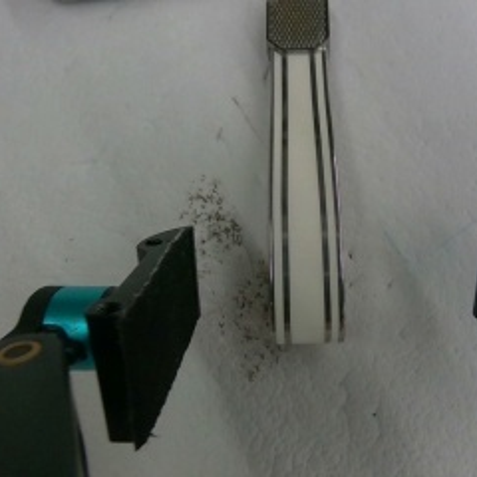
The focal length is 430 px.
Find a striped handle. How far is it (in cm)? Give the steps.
Pixel: (305, 203)
Endpoints: (297, 51), (309, 343)
Span in pixels = sqrt((309 - 297)**2 + (343 - 51)**2) = 292 px
Real span ~ 7.2 cm
Depth = focal length * real span / span in pixels = 430 * 7.2 / 292 = 10.6 cm
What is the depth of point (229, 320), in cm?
11.4
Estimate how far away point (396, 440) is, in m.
0.112
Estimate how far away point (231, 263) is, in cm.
11.5
